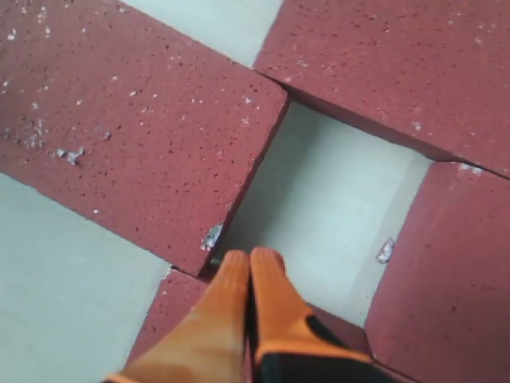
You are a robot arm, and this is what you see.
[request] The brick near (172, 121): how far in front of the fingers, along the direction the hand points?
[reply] 0.124 metres
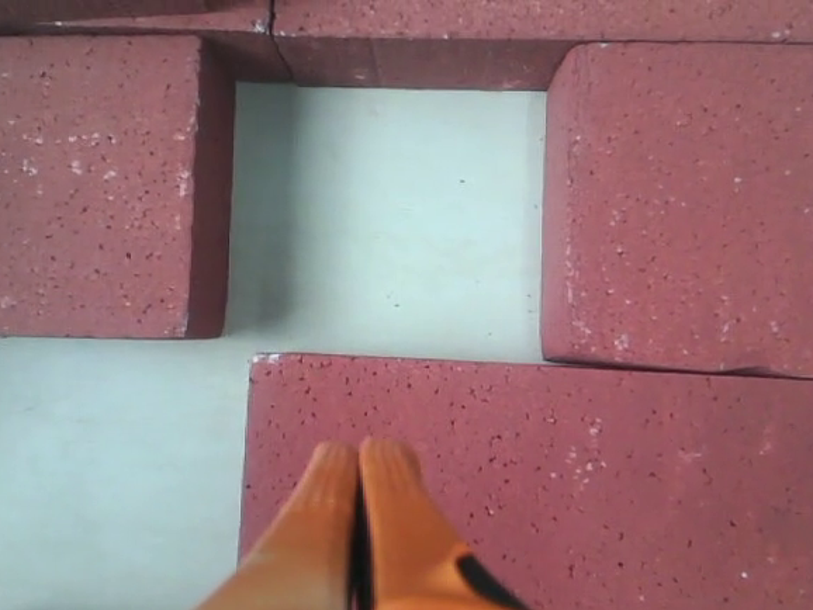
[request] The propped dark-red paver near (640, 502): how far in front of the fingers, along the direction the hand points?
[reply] 0.101 metres
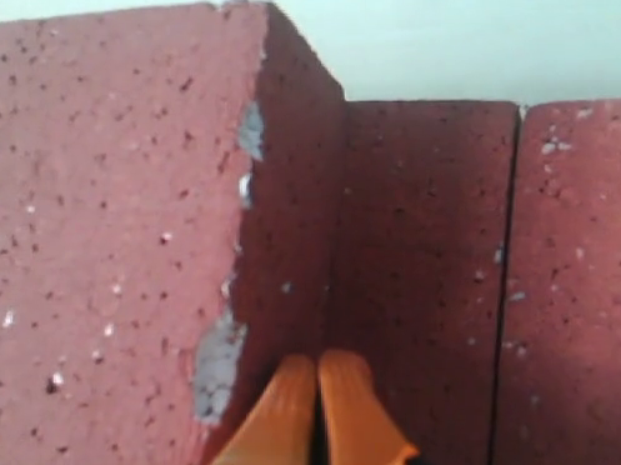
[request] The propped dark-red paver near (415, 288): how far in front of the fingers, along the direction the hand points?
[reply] 0.027 metres
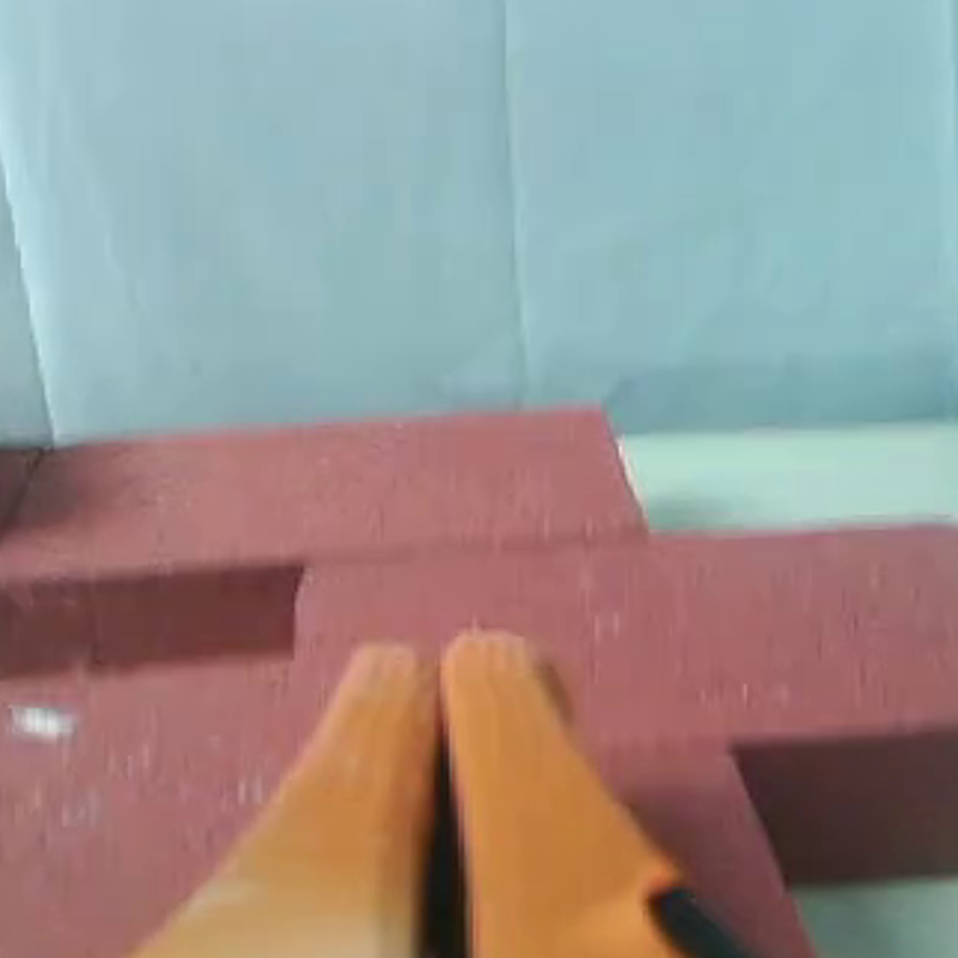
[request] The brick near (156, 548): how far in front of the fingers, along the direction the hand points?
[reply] 0.375 metres
